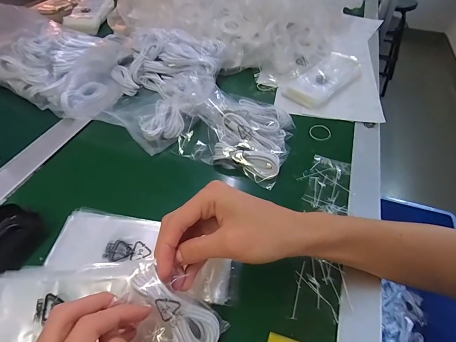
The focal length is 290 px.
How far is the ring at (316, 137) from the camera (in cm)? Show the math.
Endpoints: (308, 132), (331, 132)
Real size ≈ 3.7 cm
Apparent size = 331 − 308 = 23 px
Distance = focal length × real size ÷ apparent size = 290 × 3.7 ÷ 23 = 46.7 cm
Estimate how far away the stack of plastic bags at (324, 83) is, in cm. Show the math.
Endpoints: (291, 99), (356, 58)
Real size ≈ 15.1 cm
Apparent size = √((356 − 291)² + (99 − 58)²) = 77 px
Distance = focal length × real size ÷ apparent size = 290 × 15.1 ÷ 77 = 56.9 cm
